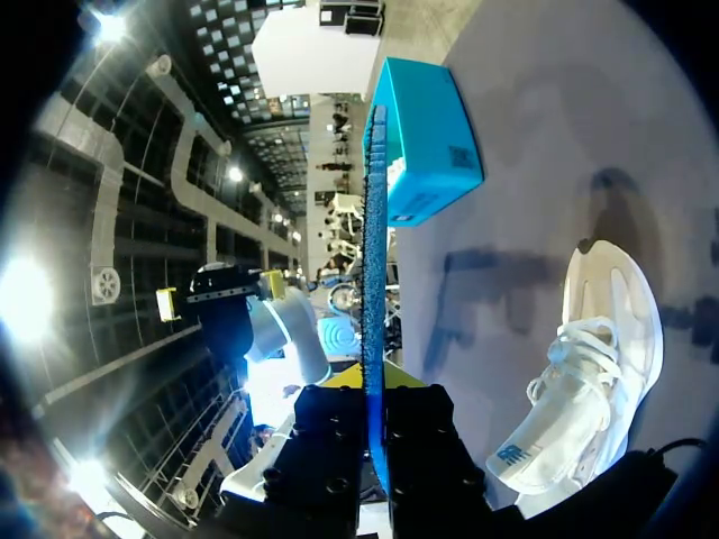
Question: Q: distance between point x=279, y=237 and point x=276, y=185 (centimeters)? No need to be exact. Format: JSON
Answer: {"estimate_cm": 186}

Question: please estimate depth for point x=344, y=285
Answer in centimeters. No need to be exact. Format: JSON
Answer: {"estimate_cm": 345}

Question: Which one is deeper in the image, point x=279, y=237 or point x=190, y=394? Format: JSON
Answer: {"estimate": "point x=279, y=237"}

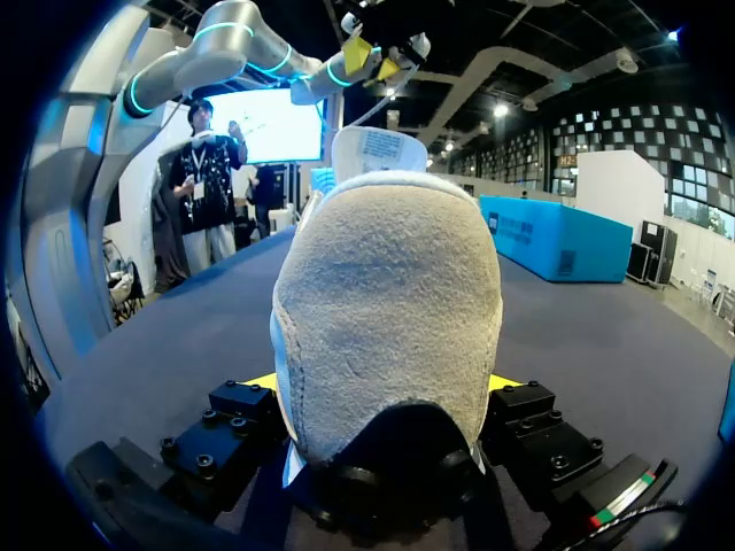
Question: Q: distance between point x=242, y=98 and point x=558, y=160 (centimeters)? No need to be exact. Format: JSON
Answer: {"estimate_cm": 670}

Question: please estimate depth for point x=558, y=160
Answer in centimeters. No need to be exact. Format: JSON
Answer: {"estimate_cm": 444}

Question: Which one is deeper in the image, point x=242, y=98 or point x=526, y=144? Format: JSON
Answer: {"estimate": "point x=526, y=144"}

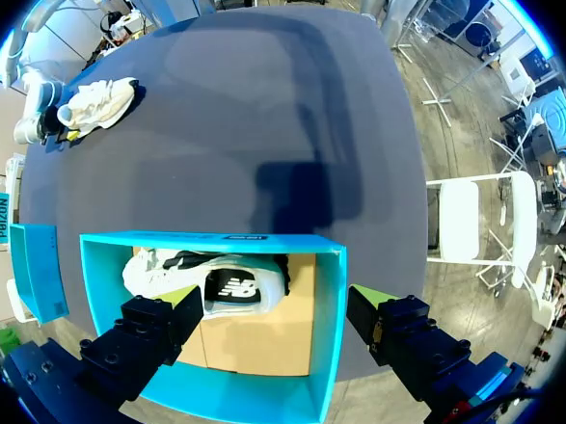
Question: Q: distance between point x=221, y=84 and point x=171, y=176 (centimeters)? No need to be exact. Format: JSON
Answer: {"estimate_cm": 22}

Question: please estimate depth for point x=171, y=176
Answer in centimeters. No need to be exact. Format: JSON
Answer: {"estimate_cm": 34}

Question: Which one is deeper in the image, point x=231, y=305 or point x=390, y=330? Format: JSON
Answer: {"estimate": "point x=231, y=305"}

